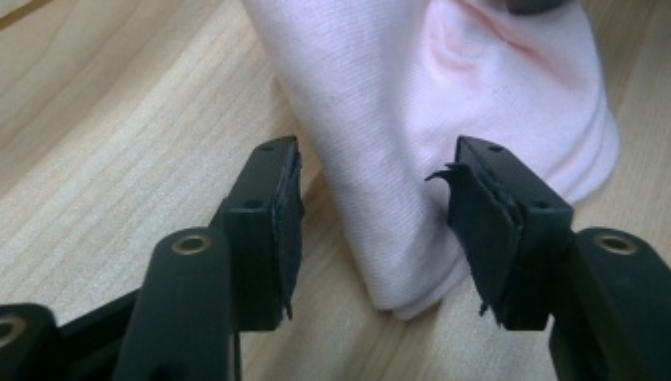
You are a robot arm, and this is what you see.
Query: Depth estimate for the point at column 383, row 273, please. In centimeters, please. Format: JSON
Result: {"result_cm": 8.7}
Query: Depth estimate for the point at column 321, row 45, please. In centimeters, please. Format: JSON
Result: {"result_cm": 7.9}
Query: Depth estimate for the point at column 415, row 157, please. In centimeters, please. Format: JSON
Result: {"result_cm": 9.4}
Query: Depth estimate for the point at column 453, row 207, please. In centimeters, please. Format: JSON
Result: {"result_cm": 8.4}
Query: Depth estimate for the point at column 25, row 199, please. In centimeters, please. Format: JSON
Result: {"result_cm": 10.5}
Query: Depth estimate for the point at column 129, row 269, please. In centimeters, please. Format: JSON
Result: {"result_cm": 10.1}
